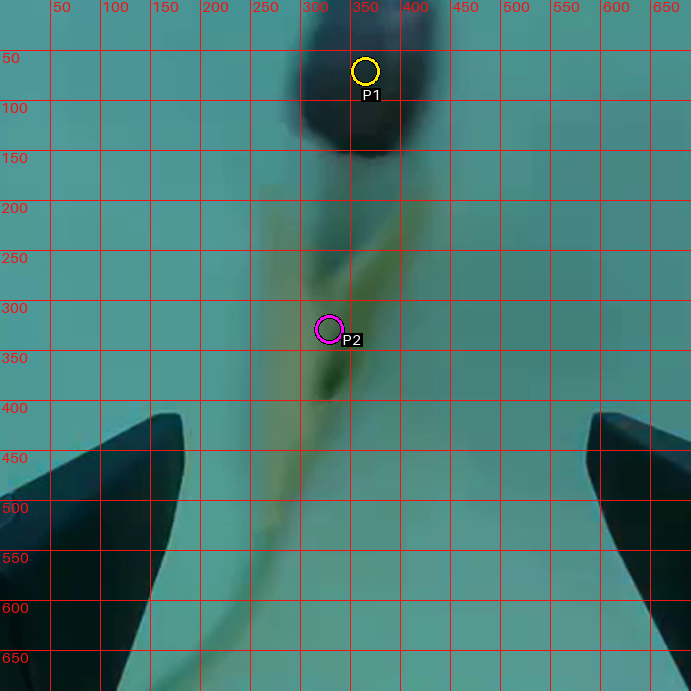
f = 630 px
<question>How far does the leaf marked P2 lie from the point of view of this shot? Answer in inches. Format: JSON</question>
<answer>{"value_in": 6.9}</answer>
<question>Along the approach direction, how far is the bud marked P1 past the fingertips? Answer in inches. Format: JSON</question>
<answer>{"value_in": 2.7}</answer>
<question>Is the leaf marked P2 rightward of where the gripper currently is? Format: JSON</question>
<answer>{"value": false}</answer>
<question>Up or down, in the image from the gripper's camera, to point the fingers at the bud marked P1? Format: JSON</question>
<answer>{"value": "up"}</answer>
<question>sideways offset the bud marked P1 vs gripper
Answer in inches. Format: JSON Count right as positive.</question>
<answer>{"right_in": -0.2}</answer>
